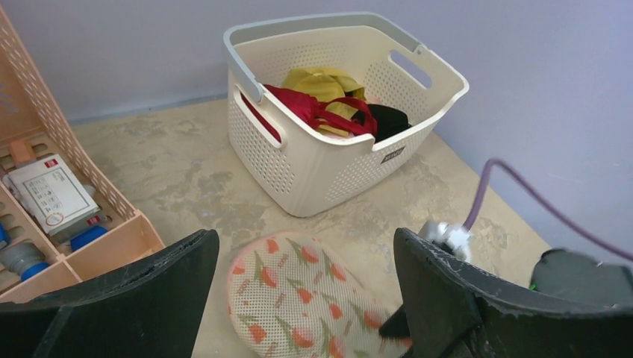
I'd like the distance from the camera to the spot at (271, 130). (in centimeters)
approximately 43.2 cm
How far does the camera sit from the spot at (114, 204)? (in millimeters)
approximately 423 mm
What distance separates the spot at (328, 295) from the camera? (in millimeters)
approximately 412 mm
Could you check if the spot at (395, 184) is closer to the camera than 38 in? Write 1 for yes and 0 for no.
1
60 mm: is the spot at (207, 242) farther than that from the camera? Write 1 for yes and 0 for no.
1
